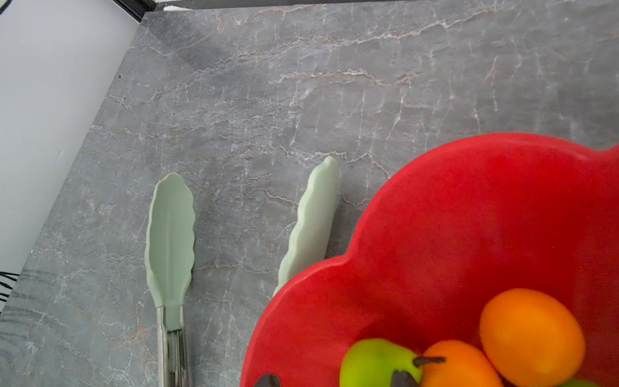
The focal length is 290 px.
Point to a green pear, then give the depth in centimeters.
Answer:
[365, 385], 10.8 centimeters

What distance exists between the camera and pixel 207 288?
22.0cm

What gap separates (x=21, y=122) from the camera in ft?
1.385

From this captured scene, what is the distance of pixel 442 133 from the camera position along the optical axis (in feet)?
0.536

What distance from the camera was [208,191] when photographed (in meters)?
0.254

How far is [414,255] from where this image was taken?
0.116m

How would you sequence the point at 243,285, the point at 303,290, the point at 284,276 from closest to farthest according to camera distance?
the point at 303,290 < the point at 284,276 < the point at 243,285

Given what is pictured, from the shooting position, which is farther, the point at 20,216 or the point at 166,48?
the point at 20,216

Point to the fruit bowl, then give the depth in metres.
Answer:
(513,212), 0.102 metres

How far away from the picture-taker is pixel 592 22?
0.141 meters

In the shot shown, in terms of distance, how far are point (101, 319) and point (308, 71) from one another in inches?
10.84

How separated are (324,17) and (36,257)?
426 millimetres

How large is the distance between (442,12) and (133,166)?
0.313 m

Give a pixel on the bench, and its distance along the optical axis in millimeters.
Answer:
[332,72], 223 millimeters

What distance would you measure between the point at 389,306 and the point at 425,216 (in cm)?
4.2

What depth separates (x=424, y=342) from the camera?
0.414 ft

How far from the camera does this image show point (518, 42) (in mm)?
157

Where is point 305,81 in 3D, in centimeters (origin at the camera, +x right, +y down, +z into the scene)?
(-0.2, -7.9, 23.4)

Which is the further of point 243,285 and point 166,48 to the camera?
point 166,48

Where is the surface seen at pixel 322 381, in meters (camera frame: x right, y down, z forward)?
(0.006, 0.078, 0.124)
